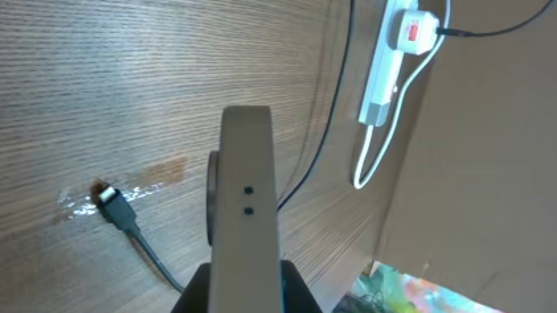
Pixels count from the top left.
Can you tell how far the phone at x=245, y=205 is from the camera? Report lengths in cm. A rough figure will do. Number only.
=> 9
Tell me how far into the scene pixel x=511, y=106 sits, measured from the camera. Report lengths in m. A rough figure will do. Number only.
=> 0.83
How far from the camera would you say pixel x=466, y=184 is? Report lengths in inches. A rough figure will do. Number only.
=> 35
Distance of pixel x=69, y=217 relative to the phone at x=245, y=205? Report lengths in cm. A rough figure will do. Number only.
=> 15
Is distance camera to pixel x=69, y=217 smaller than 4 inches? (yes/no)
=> No
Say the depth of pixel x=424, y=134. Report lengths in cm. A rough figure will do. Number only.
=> 91
